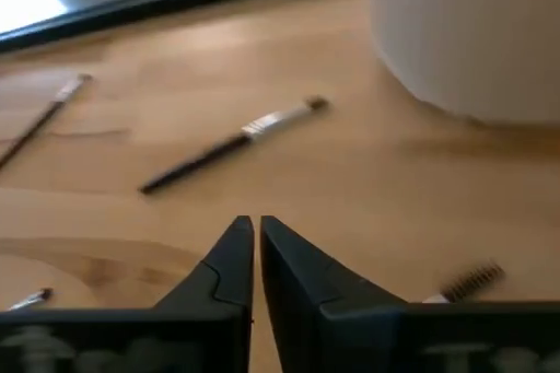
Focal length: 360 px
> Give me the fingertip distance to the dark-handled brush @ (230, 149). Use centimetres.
11.9 cm
